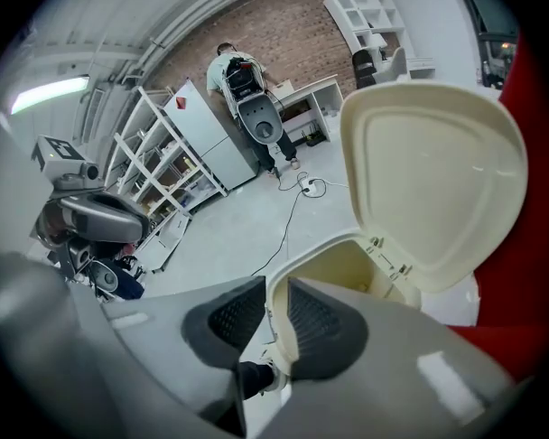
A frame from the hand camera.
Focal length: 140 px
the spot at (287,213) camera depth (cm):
102.8
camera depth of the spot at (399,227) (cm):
14.2
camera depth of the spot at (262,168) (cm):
203.7
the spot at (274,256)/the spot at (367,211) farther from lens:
spot at (274,256)
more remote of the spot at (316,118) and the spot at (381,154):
spot at (316,118)
